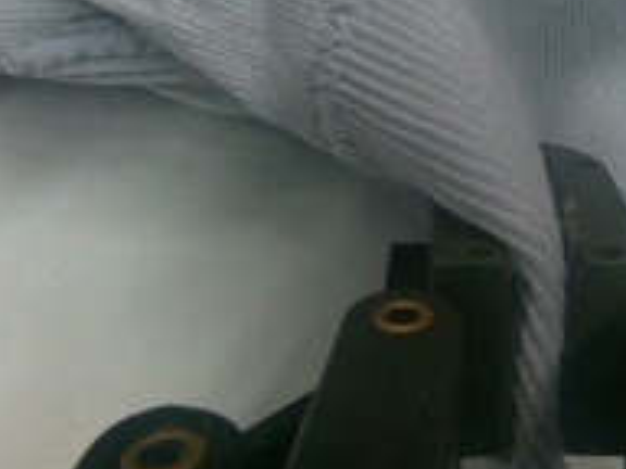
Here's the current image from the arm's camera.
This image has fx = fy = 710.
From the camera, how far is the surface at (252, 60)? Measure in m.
About 0.095m
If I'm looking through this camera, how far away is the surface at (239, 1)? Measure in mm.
About 96mm
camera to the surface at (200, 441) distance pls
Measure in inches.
About 2.6in
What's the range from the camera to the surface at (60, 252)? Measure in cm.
About 13.5cm
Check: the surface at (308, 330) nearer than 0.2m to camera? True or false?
True
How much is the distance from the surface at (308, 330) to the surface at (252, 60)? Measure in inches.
About 1.9in
